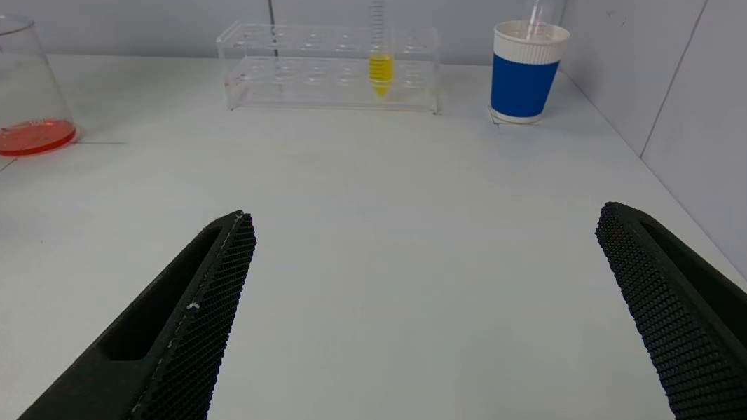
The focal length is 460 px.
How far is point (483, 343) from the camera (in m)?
0.264
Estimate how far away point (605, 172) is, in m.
0.425
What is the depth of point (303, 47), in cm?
64.9
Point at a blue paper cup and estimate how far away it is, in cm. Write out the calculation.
Location: (525, 57)
Edge pixels: (527, 123), (531, 40)
Apparent span = sqrt((531 - 527)**2 + (123 - 40)**2) = 83 px
True span ~ 8.8 cm
Distance = focal length * true span / apparent span = 460 * 8.8 / 83 = 48.8 cm
